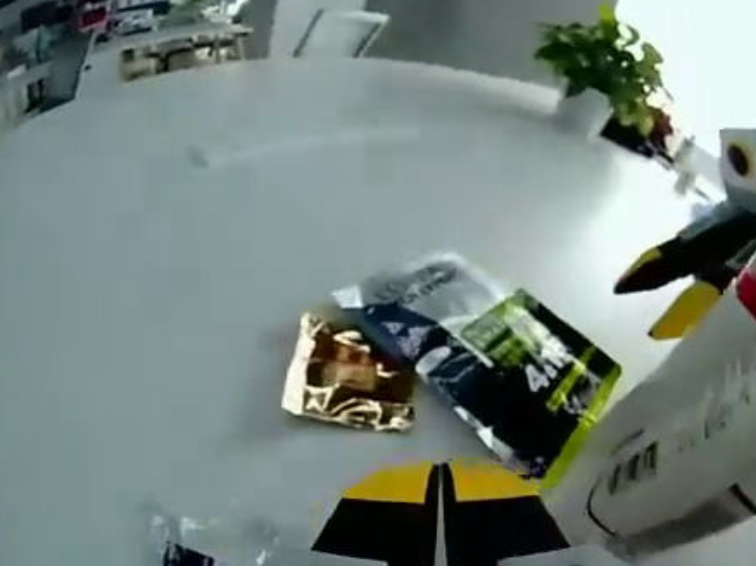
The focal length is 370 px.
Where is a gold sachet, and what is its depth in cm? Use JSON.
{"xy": [349, 371], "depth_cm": 17.7}
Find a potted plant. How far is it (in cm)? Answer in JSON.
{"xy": [610, 57], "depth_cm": 64.7}
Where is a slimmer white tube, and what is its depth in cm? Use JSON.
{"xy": [705, 511], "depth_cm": 9.0}
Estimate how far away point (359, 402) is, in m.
0.167
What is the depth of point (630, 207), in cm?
49.5
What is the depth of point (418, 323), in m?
0.212
